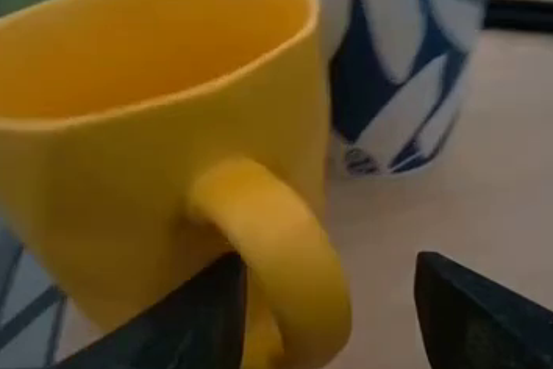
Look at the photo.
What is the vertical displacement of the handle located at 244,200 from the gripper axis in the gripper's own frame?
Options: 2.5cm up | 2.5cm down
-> 2.5cm up
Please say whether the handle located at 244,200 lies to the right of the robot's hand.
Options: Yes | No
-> No
